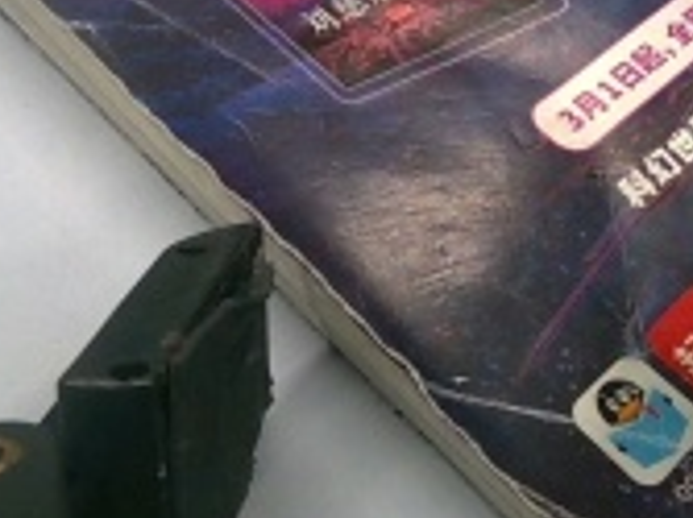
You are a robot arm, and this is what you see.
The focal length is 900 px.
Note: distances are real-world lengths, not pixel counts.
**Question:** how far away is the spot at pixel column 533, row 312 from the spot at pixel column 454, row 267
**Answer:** About 1.1 cm.

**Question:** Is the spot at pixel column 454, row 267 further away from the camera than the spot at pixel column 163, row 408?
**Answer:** yes

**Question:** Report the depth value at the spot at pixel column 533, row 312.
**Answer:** About 10.5 cm from the camera.

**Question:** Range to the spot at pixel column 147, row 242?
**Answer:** 12.0 cm or so.

